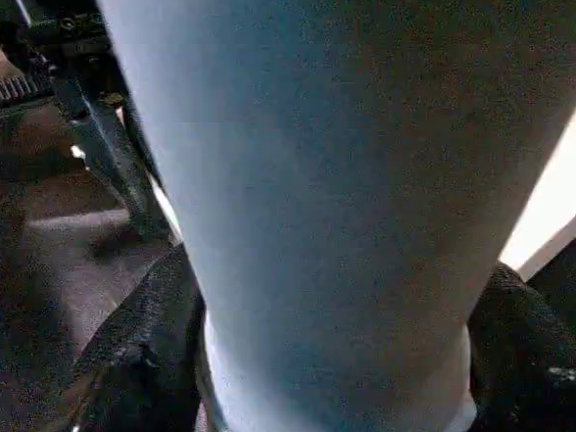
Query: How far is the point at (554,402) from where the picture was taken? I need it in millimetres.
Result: ~60mm
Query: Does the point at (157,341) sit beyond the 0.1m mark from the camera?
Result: No
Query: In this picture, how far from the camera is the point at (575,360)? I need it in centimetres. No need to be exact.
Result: ~6cm
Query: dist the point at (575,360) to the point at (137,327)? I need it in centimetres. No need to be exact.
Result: ~7cm
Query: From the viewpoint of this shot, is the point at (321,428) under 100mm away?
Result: Yes
